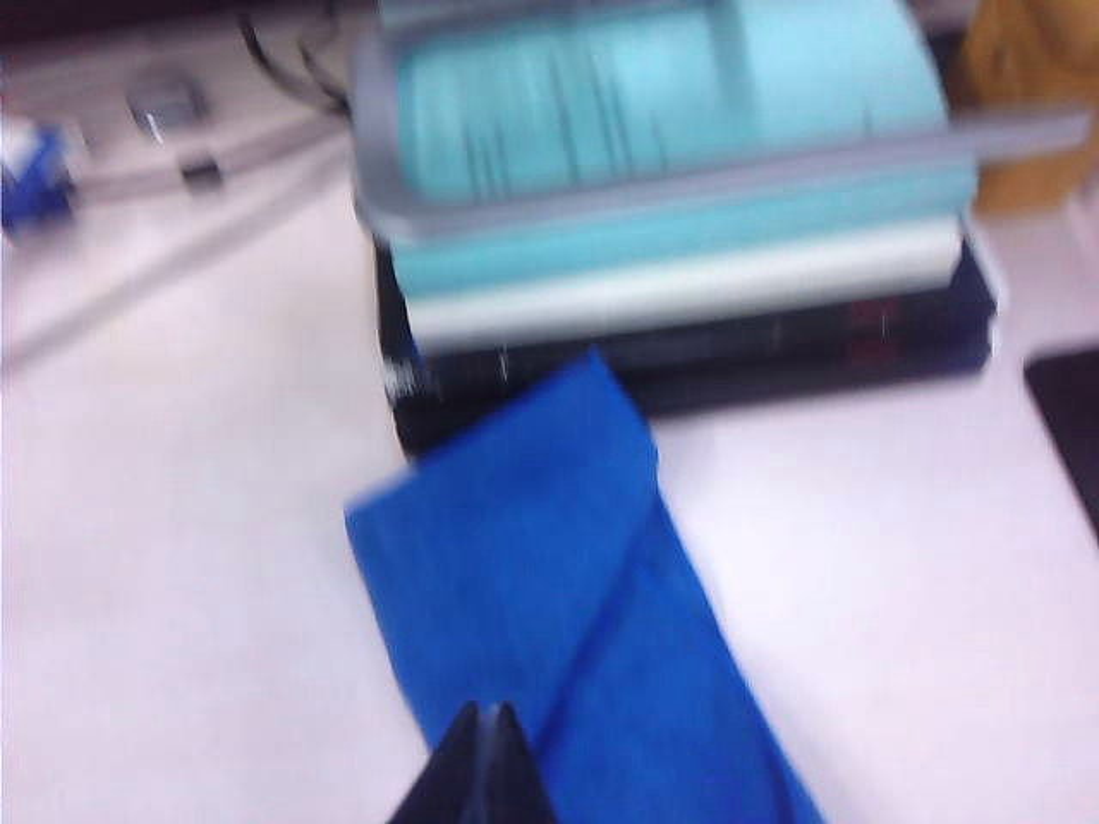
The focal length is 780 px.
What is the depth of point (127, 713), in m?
0.357
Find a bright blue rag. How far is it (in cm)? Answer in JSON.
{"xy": [533, 582], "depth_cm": 35.6}
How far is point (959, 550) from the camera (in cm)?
36.4
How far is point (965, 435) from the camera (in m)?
0.388
